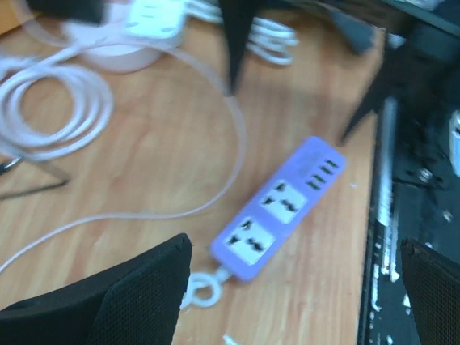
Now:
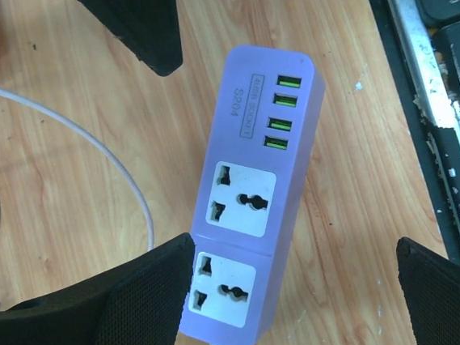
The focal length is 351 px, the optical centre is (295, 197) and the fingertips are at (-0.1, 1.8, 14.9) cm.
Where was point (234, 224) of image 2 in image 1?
[273, 212]
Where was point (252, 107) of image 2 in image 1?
[309, 164]
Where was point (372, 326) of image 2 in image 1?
[309, 306]
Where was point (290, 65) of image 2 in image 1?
[335, 157]
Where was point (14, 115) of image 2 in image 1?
[152, 88]
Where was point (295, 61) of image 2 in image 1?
[338, 157]
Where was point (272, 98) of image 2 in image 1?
[320, 166]
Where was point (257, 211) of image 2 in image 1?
[289, 211]
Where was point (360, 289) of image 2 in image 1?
[311, 283]
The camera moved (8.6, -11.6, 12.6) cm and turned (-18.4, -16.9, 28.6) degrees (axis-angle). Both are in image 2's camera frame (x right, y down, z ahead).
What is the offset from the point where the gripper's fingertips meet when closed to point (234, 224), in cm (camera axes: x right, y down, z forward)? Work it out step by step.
Same point in image 1: (273, 212)
Lens distortion: small
Without the rotation = (273, 212) rotated by (18.4, 16.9, -28.6) degrees = (357, 82)
Shift in y = 82 − 224 = -142 px
Pixels from centre = 82 − 197 = -115 px
Depth = (focal length × move down − pixels from centre × move ahead) / shift = (351 × (-11.6) − (-115) × 12.6) / (-142) = (-4071.6 − (-1449)) / (-142) = -2622.6 / (-142) = 18.5 cm
Right of the camera = (x − centre x) × depth / focal length = (234 − 295) × 18.5 / 351 = -3.2 cm
Down from the camera = (y − centre y) × depth / focal length = (224 − 197) × 18.5 / 351 = 1.4 cm
Offset = (right, down, depth) − fingertips = (-3.2, 1.4, 18.5) − (-0.1, 1.8, 14.9) = (-3.1, -0.4, 3.6) cm
If I closed now, would that point be between the fingertips? no
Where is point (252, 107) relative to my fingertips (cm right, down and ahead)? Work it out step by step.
Same point in image 1: (309, 164)
Lens distortion: small
Without the rotation = (309, 164) rotated by (18.4, 16.9, -28.6) degrees = (368, 11)
Shift in x = 368 − 252 = 116 px
Pixels from centre = 368 − 295 = 73 px
Depth = (focal length × move right − pixels from centre × move ahead) / shift = (351 × 8.6 − 73 × 12.6) / 116 = (3018.6 − 919.8) / 116 = 2098.8 / 116 = 18.1 cm
Right of the camera = (x − centre x) × depth / focal length = (252 − 295) × 18.1 / 351 = -2.2 cm
Down from the camera = (y − centre y) × depth / focal length = (107 − 197) × 18.1 / 351 = -4.6 cm
Offset = (right, down, depth) − fingertips = (-2.2, -4.6, 18.1) − (-0.1, 1.8, 14.9) = (-2.1, -6.4, 3.2) cm
If I closed now, would that point be between the fingertips? no
